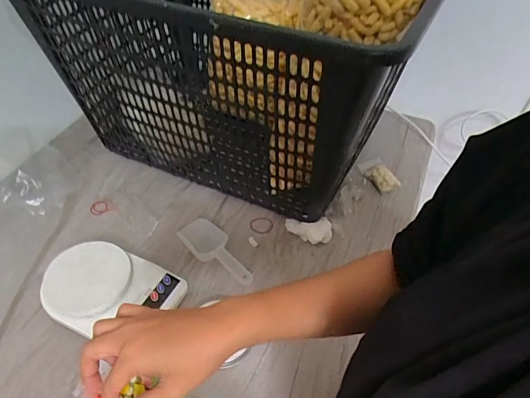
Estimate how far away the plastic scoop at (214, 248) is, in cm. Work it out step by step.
Edge pixels: (189, 223), (250, 284)
True span ≈ 12.8 cm
Span in the image = sqrt((250 - 189)^2 + (284 - 223)^2) = 86 px
Focal length ≈ 390 px
Depth = focal length * true span / span in the image = 390 * 12.8 / 86 = 58.0 cm
